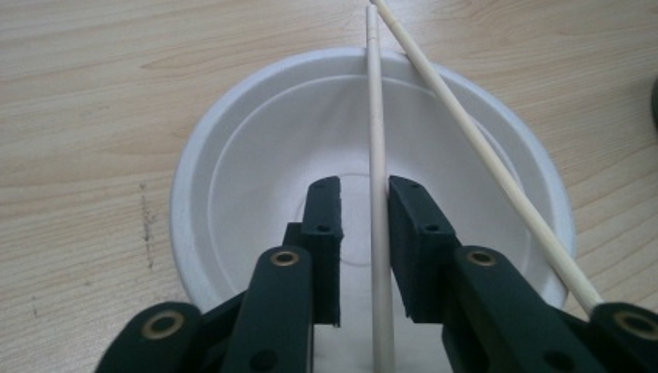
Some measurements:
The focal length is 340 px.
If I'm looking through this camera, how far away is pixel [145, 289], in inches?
roughly 5.4 in
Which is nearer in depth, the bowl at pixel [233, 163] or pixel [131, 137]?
the bowl at pixel [233, 163]
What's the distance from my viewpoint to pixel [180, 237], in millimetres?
roughly 99 mm
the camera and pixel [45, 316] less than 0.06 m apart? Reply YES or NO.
NO
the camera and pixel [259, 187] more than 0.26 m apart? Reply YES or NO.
NO
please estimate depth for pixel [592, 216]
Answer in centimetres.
roughly 16.6 cm
